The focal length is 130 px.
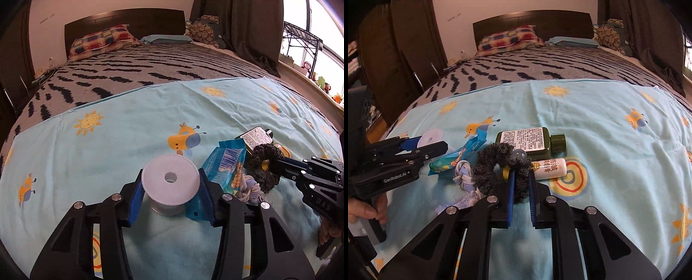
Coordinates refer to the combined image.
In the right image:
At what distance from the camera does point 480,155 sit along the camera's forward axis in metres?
0.135

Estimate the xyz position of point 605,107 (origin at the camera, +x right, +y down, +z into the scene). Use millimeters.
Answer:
(158, -64, 202)

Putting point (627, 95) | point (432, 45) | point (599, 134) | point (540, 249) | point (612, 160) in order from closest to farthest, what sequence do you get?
1. point (540, 249)
2. point (612, 160)
3. point (599, 134)
4. point (627, 95)
5. point (432, 45)

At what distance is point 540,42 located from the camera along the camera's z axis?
3.243ft

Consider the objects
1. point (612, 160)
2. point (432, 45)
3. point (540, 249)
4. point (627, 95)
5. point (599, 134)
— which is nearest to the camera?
point (540, 249)

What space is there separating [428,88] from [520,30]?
1136mm

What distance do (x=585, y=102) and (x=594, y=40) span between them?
141.4 cm

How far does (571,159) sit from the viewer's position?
0.464ft

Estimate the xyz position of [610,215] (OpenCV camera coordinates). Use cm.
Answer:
(8.1, 6.6, 8.4)

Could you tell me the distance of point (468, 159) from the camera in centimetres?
14.9

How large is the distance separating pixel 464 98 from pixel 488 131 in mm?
210

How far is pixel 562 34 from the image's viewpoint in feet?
3.658

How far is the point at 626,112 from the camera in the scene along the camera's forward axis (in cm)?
18.5

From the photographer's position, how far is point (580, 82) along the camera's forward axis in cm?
29.4

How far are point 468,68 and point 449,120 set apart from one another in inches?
29.09

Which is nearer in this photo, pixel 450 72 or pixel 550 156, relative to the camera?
pixel 550 156

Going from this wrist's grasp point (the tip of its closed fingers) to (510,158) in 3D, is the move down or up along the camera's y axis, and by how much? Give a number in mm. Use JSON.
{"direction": "up", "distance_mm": 21}

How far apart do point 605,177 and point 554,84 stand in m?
0.262

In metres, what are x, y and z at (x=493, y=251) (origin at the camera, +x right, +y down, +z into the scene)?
(-0.024, 0.100, 0.088)

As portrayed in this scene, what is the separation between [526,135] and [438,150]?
0.117 metres

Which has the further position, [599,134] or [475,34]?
[475,34]

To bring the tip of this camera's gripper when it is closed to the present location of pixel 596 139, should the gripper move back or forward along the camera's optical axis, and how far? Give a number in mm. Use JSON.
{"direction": "forward", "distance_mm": 21}

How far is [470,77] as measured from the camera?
0.583 meters

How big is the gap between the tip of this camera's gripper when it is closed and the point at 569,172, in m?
0.052

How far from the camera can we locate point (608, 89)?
25.5 cm

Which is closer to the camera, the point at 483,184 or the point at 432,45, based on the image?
the point at 483,184

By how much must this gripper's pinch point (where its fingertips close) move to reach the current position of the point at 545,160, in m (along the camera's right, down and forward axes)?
(0.026, -0.017, 0.006)
